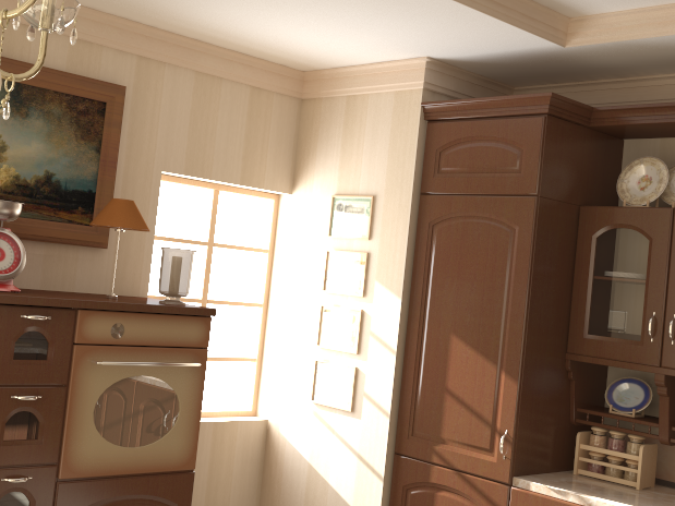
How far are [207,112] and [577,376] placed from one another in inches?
77.5

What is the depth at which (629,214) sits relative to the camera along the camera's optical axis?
380cm

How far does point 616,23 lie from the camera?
3581 mm

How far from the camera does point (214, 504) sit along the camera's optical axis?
4.50 meters

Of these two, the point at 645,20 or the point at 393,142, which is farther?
the point at 393,142

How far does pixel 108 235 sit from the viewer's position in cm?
401

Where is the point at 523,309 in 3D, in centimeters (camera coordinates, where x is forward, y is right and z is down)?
(375, 72, 22)

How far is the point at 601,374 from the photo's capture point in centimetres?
411

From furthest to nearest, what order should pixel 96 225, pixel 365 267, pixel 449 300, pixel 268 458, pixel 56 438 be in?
pixel 268 458 > pixel 365 267 > pixel 449 300 > pixel 96 225 > pixel 56 438

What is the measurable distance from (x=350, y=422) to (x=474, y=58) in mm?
1673

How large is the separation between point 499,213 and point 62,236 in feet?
5.74

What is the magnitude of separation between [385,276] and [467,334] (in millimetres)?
488

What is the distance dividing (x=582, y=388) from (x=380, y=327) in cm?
88

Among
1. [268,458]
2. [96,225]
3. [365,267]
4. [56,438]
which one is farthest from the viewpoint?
[268,458]

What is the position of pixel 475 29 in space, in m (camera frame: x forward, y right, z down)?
(3.63, 0.52, -0.84)

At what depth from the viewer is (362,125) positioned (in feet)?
14.5

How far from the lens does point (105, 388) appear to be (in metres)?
3.51

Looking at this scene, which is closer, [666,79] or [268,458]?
[666,79]

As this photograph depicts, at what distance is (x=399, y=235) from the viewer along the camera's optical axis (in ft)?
13.8

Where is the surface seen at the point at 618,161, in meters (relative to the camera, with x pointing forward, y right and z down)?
(4.16, 1.20, -0.39)

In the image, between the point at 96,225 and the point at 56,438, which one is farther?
the point at 96,225

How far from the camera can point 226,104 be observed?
4422mm

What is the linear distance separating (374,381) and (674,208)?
1.43 meters
